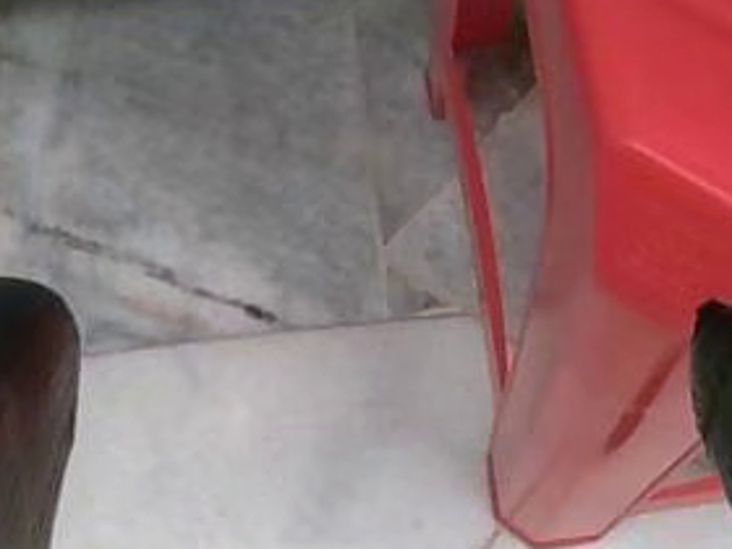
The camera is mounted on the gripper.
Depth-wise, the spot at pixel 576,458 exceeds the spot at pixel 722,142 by 0.215 m.
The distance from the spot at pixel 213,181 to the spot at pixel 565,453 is 0.389 m.
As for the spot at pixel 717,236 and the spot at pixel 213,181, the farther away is the spot at pixel 213,181.
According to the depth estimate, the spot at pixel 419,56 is 0.760 m from the camera.
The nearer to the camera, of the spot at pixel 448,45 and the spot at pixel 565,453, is the spot at pixel 565,453.
